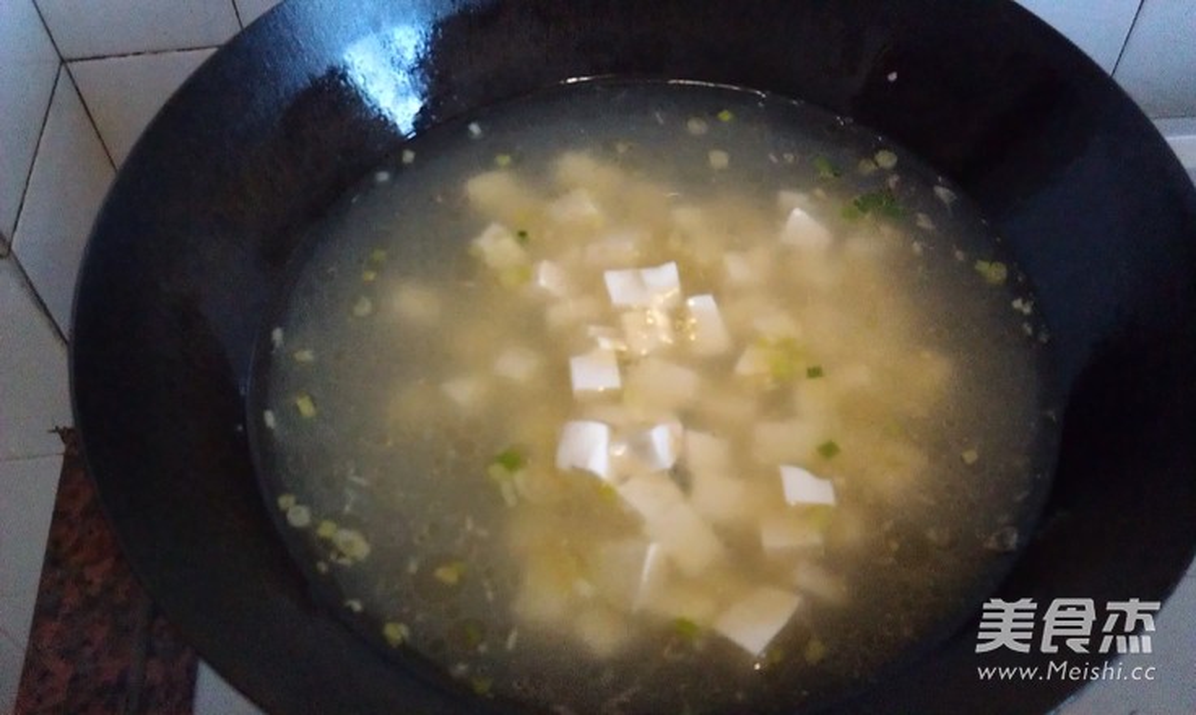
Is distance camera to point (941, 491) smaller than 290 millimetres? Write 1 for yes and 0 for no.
0
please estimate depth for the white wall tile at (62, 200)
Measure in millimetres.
From the viewpoint of this photo, the white wall tile at (62, 200) is 579 millimetres away.
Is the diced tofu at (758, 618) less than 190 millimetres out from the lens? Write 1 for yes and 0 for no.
0
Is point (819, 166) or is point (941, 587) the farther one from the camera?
Comparing point (819, 166) with point (941, 587), the object at greater depth is point (819, 166).
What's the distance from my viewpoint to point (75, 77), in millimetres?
The z-distance from the camera to point (75, 77) is 603 millimetres.
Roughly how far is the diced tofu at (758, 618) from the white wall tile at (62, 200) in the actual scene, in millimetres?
The actual distance between the diced tofu at (758, 618) and the white wall tile at (62, 200) is close to 298 millimetres.
